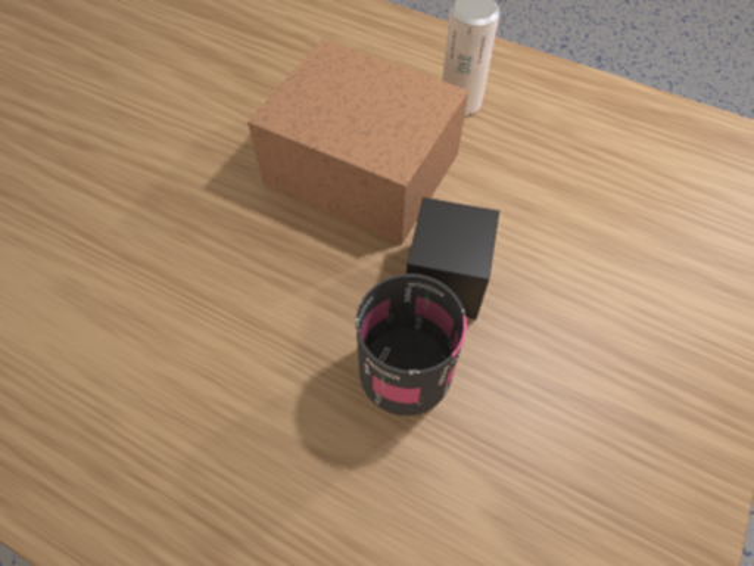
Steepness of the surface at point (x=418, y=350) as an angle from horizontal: 0°
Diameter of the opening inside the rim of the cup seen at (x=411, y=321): 84 mm
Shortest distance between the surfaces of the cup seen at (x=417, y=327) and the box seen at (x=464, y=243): 24 mm
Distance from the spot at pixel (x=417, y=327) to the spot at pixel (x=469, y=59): 312 mm
